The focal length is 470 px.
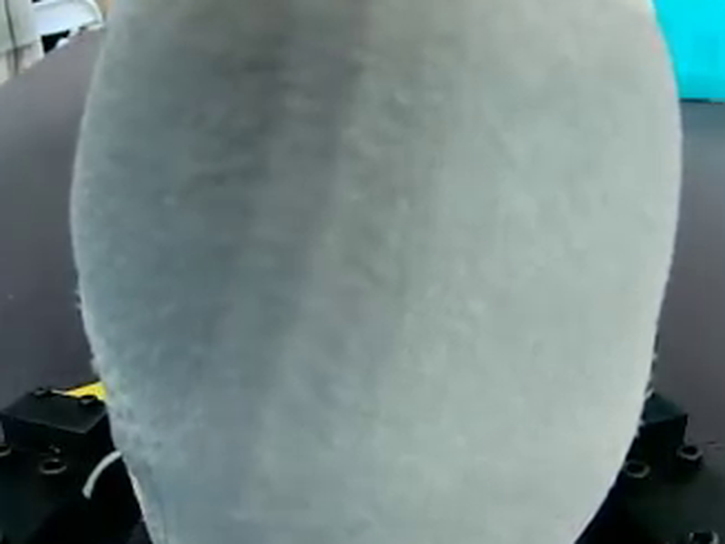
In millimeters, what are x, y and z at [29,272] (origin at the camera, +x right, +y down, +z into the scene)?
(-152, 6, 176)

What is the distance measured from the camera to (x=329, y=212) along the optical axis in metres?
0.040

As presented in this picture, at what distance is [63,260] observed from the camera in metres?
0.182

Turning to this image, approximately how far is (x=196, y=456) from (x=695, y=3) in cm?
47.2

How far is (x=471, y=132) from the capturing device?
0.124ft

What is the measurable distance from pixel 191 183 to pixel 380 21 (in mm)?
23

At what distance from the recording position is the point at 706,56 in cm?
32.5

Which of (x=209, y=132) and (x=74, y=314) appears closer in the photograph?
(x=209, y=132)

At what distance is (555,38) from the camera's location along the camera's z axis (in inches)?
1.42

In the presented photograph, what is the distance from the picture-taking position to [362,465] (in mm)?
44

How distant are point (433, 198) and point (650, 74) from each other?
28 mm

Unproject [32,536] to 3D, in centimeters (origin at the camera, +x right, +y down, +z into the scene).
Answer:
(-4.2, 3.7, 4.3)

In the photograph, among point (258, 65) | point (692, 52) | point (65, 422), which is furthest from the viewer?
point (692, 52)

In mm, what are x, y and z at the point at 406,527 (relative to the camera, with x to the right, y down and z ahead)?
(5, 29, 47)

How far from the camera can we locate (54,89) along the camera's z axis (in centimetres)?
39.2

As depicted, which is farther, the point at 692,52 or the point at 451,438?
the point at 692,52

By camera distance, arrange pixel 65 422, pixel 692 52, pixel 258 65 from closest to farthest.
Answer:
pixel 258 65, pixel 65 422, pixel 692 52

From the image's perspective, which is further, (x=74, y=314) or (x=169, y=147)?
(x=74, y=314)

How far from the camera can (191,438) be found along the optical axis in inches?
1.91

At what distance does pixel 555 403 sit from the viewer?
4.7 centimetres

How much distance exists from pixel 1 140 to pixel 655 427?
0.442 meters

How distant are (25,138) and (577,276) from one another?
400 millimetres
